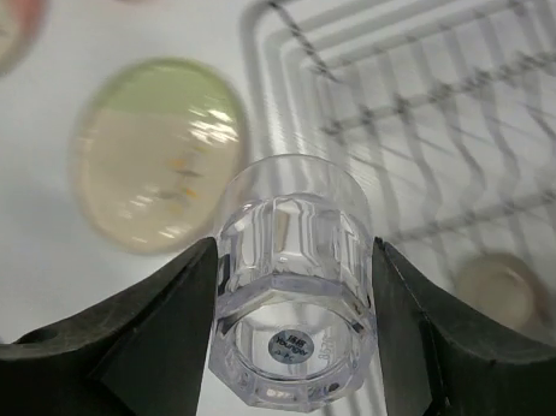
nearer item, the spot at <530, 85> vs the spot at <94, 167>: The spot at <530, 85>.
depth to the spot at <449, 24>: 41.4 cm.
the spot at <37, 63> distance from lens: 59.9 cm.
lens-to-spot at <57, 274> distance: 54.1 cm.
